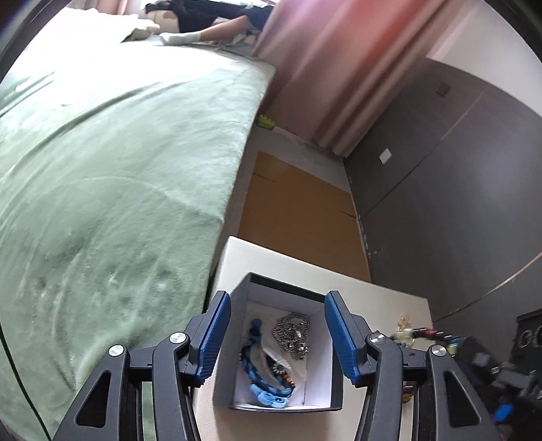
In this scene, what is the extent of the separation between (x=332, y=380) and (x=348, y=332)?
0.13 meters

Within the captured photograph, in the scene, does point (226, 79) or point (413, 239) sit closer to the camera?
point (226, 79)

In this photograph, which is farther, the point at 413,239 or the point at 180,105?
the point at 413,239

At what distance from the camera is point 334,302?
0.10m

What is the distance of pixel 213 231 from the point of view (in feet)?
0.86

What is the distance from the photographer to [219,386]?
13.6 cm

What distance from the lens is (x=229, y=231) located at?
801 mm

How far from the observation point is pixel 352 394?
192 mm

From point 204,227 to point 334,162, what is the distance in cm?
151.3

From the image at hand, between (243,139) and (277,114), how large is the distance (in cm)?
113.2

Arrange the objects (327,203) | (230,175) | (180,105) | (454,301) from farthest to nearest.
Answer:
(327,203), (454,301), (180,105), (230,175)

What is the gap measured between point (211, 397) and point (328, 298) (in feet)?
0.48

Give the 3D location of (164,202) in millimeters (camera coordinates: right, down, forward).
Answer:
(-131, -25, 249)

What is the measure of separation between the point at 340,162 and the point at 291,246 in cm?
105.6

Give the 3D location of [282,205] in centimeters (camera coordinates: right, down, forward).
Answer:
(5.3, -7.0, 101.9)

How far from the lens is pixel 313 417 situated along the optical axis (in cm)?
15.8

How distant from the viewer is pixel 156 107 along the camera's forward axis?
0.38 meters

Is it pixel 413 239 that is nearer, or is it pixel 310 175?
pixel 413 239

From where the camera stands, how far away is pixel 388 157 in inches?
44.95

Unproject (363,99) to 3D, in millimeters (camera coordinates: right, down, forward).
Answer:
(607, -822, 1220)

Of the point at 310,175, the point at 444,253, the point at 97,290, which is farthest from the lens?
the point at 310,175

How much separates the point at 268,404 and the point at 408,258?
90.0 centimetres

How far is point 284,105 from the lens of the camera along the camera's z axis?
1345 mm
